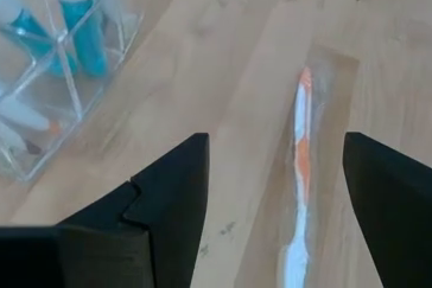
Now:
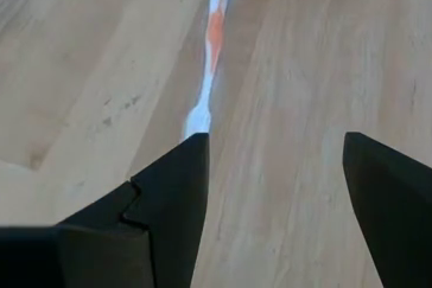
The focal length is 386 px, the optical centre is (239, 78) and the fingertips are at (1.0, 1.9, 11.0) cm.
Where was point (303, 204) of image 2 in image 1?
out of view
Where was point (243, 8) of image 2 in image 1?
[324, 136]
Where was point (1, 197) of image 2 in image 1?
out of view
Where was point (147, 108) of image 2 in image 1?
[242, 236]
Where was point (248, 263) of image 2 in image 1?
out of view
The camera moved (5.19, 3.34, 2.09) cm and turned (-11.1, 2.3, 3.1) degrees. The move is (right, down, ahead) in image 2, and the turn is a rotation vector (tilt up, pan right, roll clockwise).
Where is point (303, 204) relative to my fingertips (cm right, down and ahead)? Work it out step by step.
Same point in image 1: out of view, so can't triangulate
Estimated depth: about 22.0 cm
Right of the camera = (x - centre x) * depth / focal length = (303 - 239) * 22.0 / 386 = 3.6 cm
Down from the camera = (y - centre y) * depth / focal length = (204 - 78) * 22.0 / 386 = 7.2 cm
Offset = (right, down, depth) - fingertips = (3.6, 7.2, 22.0) - (1.0, 1.9, 11.0) = (2.6, 5.3, 11.0) cm
Would closing now pinch that exact spot? no
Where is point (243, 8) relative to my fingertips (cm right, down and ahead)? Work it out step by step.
Same point in image 1: (324, 136)
Lens distortion: small
With the camera's turn undone = (324, 136) rotated by (11.1, -2.3, -3.1) degrees = (308, 56)
Shift in x = 308 - 243 = 65 px
Pixels from centre = 308 - 239 = 69 px
Depth = (focal length * move right - pixels from centre * move ahead) / shift = (386 * 5.19 - 69 * 2.09) / 65 = (2003.34 - 144.21) / 65 = 1859.13 / 65 = 28.6 cm
Right of the camera = (x - centre x) * depth / focal length = (243 - 239) * 28.6 / 386 = 0.3 cm
Down from the camera = (y - centre y) * depth / focal length = (8 - 78) * 28.6 / 386 = -5.2 cm
Offset = (right, down, depth) - fingertips = (0.3, -5.2, 28.6) - (1.0, 1.9, 11.0) = (-0.7, -7.1, 17.6) cm
Would closing now pinch that exact spot? no
